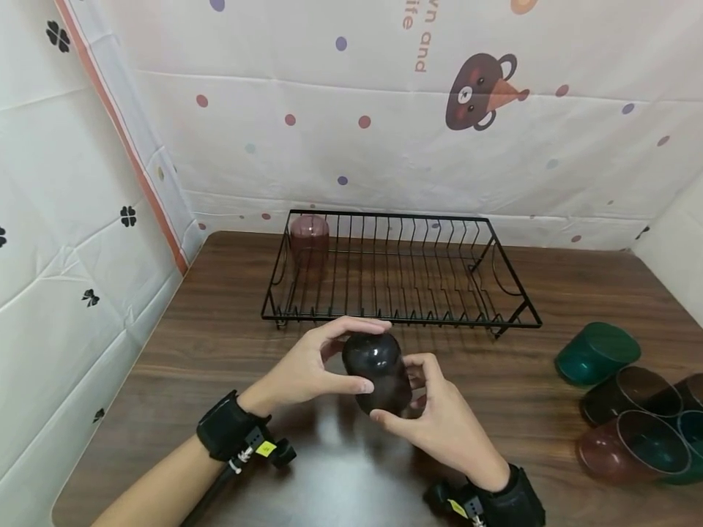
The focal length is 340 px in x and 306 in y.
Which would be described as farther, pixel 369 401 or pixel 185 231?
pixel 185 231

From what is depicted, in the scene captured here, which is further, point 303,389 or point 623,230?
point 623,230

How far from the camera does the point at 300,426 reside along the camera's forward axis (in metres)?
0.478

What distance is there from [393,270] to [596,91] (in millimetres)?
448

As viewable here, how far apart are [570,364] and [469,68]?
525mm

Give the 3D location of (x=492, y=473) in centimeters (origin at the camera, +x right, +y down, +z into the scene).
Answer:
(14.2, 23.4, 34.4)

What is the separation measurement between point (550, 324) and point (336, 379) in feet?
1.591

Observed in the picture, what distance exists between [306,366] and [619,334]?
0.448m

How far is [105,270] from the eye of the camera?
53.7cm

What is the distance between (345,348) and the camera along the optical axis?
40.0 cm

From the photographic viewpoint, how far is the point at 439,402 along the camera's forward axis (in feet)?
1.239

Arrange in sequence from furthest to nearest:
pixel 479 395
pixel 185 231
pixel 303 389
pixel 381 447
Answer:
pixel 185 231 > pixel 479 395 > pixel 381 447 > pixel 303 389

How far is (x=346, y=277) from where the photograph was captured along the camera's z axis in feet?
2.178

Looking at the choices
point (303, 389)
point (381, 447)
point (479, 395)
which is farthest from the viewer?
point (479, 395)

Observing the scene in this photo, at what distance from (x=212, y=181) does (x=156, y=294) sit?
27.2 cm

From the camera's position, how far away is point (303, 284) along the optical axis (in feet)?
2.076

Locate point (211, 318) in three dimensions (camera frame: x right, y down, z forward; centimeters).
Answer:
(-25.0, 10.9, 60.3)

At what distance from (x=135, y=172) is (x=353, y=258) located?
0.412 m

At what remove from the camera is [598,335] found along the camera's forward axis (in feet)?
1.637

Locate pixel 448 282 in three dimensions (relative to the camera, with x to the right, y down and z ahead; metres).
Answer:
(0.187, 0.041, 0.653)

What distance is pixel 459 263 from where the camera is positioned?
0.683m

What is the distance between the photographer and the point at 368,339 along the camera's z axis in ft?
1.294

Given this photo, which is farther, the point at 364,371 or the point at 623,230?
the point at 623,230
